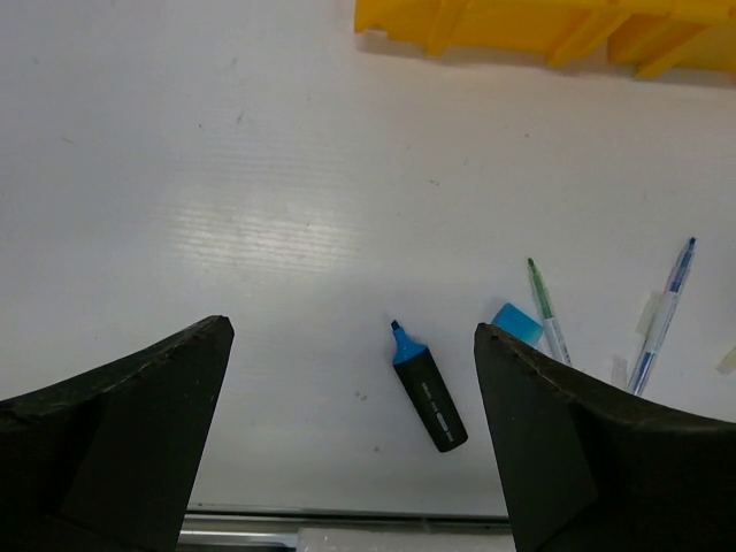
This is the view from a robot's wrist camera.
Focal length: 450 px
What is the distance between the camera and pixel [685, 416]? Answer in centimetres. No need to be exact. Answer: ~7 centimetres
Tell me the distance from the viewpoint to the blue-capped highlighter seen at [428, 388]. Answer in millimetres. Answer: ~310 millimetres
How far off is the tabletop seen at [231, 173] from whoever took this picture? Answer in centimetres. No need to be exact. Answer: ~31 centimetres
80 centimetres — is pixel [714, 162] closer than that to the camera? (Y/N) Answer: Y
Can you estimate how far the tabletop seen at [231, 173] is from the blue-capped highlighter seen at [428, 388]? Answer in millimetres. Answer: ~201 millimetres
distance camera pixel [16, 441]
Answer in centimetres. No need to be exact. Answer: ~6 centimetres
